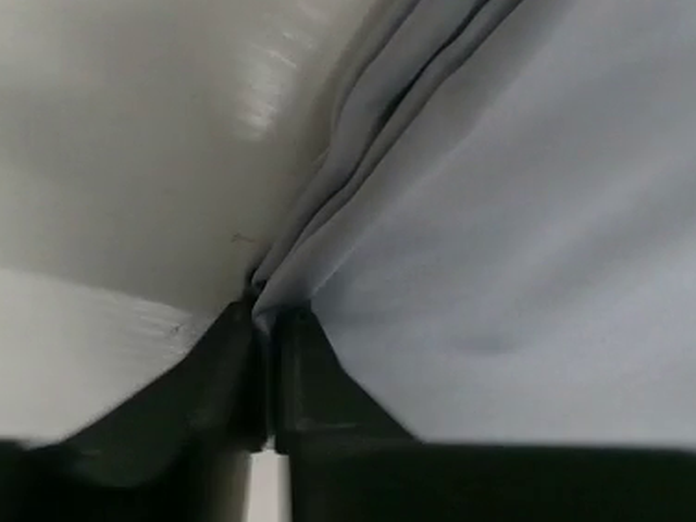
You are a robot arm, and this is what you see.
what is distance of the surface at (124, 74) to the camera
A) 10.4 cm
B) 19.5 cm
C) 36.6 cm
A) 10.4 cm

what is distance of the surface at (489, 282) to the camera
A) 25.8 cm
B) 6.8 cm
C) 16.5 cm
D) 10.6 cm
C) 16.5 cm

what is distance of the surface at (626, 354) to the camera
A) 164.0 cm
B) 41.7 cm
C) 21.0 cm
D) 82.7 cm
C) 21.0 cm

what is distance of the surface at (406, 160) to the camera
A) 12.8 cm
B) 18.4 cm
A) 12.8 cm

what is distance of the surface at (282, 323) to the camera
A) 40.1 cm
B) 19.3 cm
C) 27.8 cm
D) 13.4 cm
D) 13.4 cm

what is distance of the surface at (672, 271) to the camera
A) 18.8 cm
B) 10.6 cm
A) 18.8 cm

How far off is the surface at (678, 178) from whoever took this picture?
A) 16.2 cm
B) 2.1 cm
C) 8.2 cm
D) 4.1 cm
A) 16.2 cm

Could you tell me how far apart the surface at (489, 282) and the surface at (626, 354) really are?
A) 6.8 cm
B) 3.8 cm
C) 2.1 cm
A) 6.8 cm

